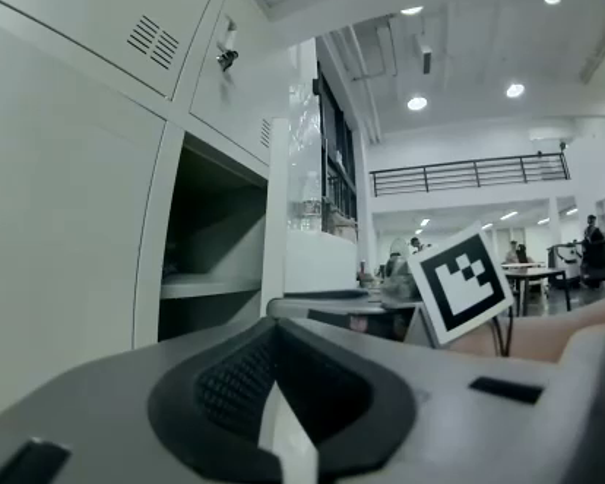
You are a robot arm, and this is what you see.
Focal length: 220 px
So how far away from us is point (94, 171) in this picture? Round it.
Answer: 15cm
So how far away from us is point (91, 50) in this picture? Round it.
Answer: 11cm
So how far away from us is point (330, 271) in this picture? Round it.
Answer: 65cm
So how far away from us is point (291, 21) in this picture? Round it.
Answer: 98cm
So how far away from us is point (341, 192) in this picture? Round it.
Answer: 423cm
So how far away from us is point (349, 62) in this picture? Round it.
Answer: 367cm
